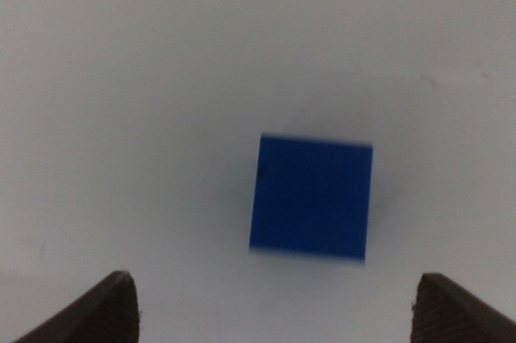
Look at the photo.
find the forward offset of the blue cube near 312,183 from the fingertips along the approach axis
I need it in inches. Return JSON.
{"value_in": 3.4}
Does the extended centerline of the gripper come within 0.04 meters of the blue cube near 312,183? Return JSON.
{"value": true}
